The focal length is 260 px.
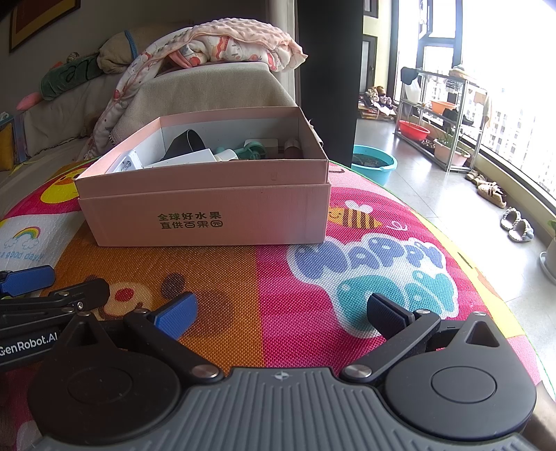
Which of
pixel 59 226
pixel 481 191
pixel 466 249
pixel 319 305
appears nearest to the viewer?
pixel 319 305

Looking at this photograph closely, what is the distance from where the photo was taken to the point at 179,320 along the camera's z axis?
4.05 inches

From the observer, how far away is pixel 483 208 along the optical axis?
1304 mm

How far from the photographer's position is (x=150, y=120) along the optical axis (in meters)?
0.408

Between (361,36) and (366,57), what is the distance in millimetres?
2690

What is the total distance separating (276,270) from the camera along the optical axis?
0.583 feet

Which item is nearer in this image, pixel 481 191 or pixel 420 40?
pixel 481 191

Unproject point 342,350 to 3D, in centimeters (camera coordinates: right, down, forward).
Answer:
(3.3, 6.3, 12.8)

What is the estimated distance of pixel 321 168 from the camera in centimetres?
16.0

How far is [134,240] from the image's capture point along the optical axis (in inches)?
7.47

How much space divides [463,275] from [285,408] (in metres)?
0.218

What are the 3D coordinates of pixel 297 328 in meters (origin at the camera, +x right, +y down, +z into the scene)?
(0.009, 0.054, 0.140)

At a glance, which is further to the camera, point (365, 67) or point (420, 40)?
point (365, 67)

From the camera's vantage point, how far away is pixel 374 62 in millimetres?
2799

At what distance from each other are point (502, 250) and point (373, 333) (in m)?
1.406

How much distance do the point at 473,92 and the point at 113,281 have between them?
2271 mm

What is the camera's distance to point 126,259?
0.183 metres
